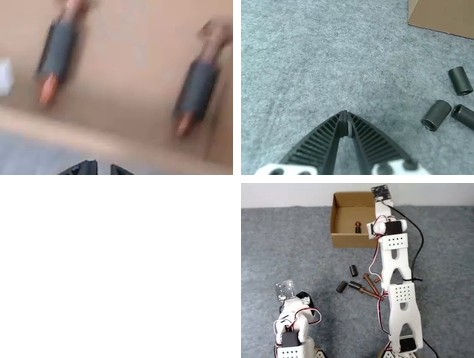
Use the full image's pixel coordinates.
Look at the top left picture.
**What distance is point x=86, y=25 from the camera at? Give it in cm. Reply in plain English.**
Point x=86, y=25 appears at a camera distance of 24.5 cm.

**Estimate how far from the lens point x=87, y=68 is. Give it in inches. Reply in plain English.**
The estimated depth of point x=87, y=68 from the camera is 9.3 in.

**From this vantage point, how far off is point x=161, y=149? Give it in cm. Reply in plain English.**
The camera is separated from point x=161, y=149 by 22.6 cm.

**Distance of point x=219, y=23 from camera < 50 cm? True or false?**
true

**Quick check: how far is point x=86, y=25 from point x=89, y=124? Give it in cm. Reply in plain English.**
The segment joining point x=86, y=25 and point x=89, y=124 has a length of 6.3 cm.

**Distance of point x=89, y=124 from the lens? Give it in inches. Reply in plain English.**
In this image, the depth of point x=89, y=124 is roughly 9.0 in.

